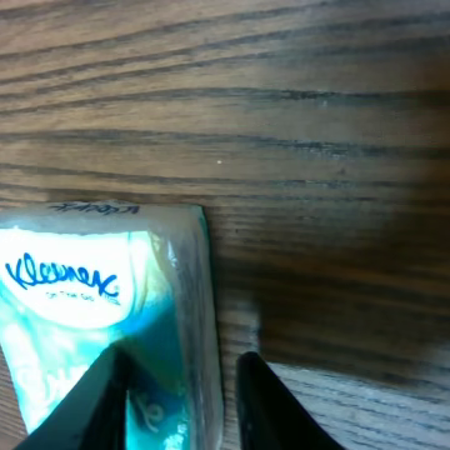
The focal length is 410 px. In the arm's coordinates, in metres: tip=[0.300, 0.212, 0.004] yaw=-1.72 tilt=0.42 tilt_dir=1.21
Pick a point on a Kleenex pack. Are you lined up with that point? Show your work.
Kleenex pack: at (91, 314)
Where the gripper would land: (193, 371)
Gap right in the image ≈ -0.020 m
Gap up in the image ≈ 0.015 m
Image right, in the arm's axes = (cos(yaw), sin(yaw)) = (cos(-1.72), sin(-1.72)) = (-0.149, -0.989)
Image up, in the arm's axes = (-sin(yaw), cos(yaw)) = (0.989, -0.149)
Move = gap right · image right + gap up · image up = -0.020 · (-0.149, -0.989) + 0.015 · (0.989, -0.149) = (0.018, 0.018) m
Goal = tip + move = (0.300, 0.212) + (0.018, 0.018) = (0.318, 0.230) m
Length of the move = √(0.018² + 0.018²) = 0.025 m
Lined up (within 0.02 m)? 0.025 ≥ 0.02, so no
